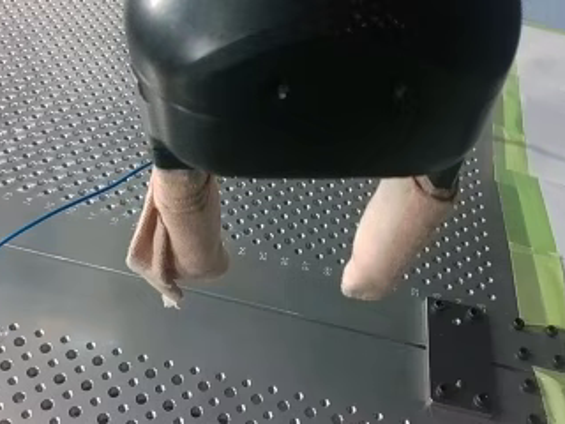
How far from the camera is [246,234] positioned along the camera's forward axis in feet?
1.644

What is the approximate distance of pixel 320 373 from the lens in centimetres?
41.0

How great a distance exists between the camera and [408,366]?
1.405 ft

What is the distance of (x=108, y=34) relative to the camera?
699 mm

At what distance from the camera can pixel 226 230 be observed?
0.497m

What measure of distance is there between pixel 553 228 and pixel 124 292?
1.440 ft

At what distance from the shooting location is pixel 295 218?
52.2 cm

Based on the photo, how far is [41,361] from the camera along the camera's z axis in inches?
14.94

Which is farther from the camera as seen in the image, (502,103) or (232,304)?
(502,103)

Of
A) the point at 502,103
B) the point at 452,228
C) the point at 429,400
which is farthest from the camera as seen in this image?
the point at 502,103

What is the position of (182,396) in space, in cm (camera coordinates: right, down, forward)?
(-7.2, 13.4, 38.4)

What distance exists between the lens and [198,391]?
1.264 ft

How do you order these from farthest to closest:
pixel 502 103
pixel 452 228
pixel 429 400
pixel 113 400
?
pixel 502 103, pixel 452 228, pixel 429 400, pixel 113 400

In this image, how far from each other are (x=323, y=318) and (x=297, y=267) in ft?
0.184

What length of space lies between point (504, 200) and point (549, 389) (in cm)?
22.4

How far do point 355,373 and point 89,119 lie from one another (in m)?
0.383

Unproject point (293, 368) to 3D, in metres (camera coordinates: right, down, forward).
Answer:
(0.009, 0.120, 0.410)

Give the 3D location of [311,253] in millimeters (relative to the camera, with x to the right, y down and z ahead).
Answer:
(27, 38, 494)

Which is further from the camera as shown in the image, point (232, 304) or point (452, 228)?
point (452, 228)

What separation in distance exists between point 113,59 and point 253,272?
1.180 ft

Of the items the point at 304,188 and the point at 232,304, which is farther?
the point at 304,188

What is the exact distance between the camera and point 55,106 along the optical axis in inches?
22.85

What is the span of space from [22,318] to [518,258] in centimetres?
44.9
